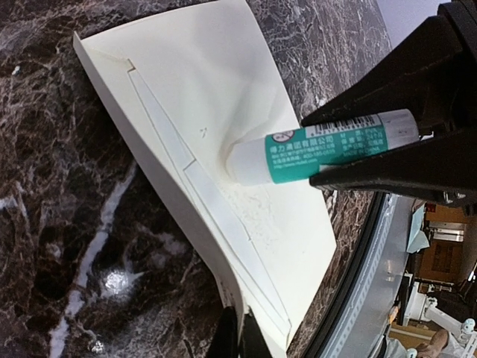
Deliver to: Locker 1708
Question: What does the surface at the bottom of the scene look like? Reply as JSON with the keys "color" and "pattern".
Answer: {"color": "dark brown", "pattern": "marbled with pale veins"}

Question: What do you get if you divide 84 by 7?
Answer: It comes to 12.

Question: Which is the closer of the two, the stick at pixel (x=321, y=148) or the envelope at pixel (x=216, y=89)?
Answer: The stick is in front.

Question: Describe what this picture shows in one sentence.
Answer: A black gripper holds a white and green glue stick against a white envelope lying on a dark marbled surface.

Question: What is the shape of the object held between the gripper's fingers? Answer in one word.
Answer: Cylindrical

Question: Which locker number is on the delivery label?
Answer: The delivery label says locker 1708.

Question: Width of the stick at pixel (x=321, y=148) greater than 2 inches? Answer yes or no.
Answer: no

